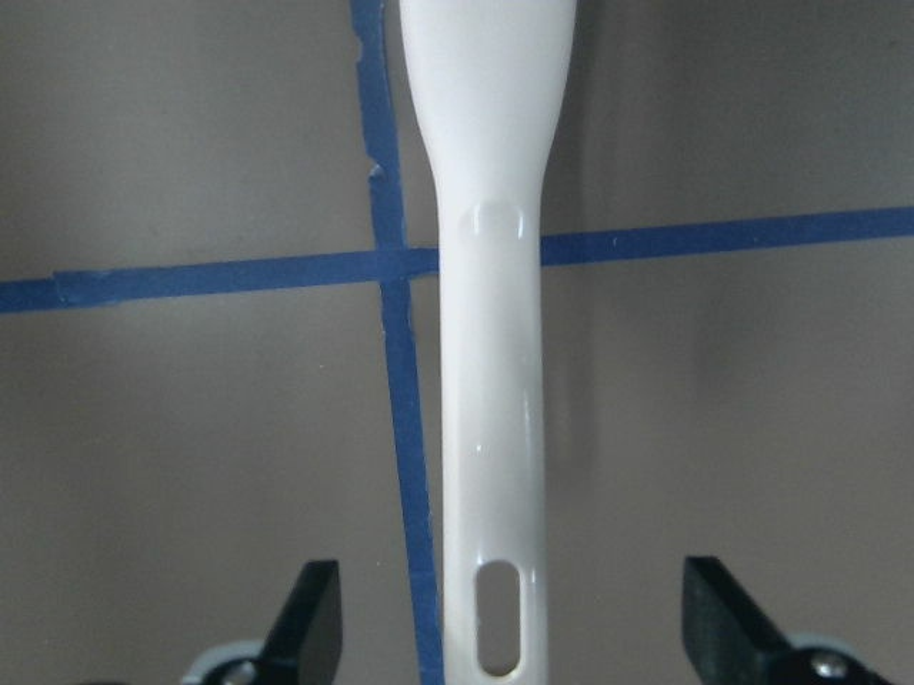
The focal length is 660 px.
What does the arm have to do, in the gripper's frame, to bring its fingertips to the brush handle at (493, 430)? Roughly is fine. Reply in plain English. Answer: To get to the brush handle at (493, 430): 5 mm left, 41 mm up and 10 mm back.
